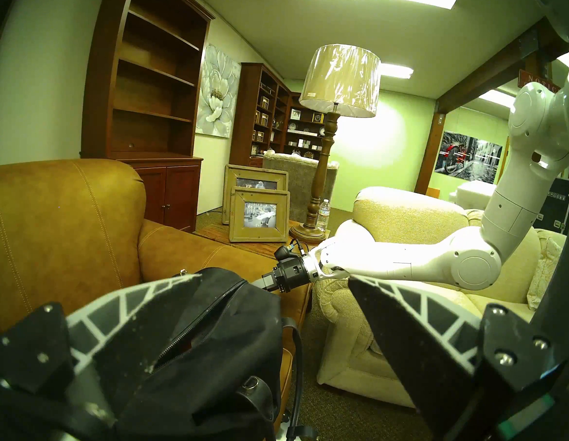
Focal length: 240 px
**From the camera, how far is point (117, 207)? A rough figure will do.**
About 73 centimeters.

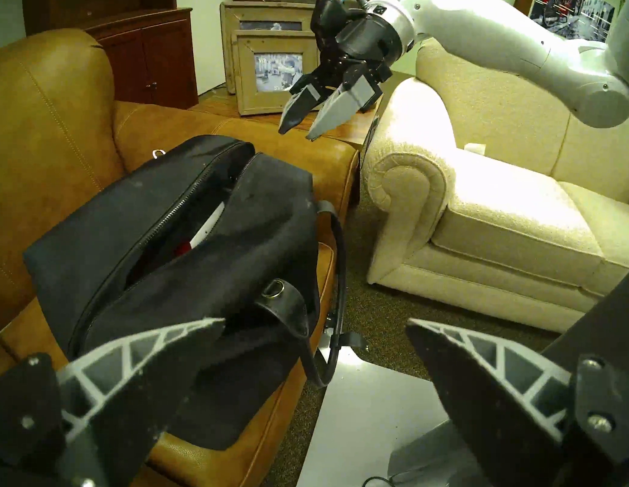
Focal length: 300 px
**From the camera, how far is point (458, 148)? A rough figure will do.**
About 124 centimeters.

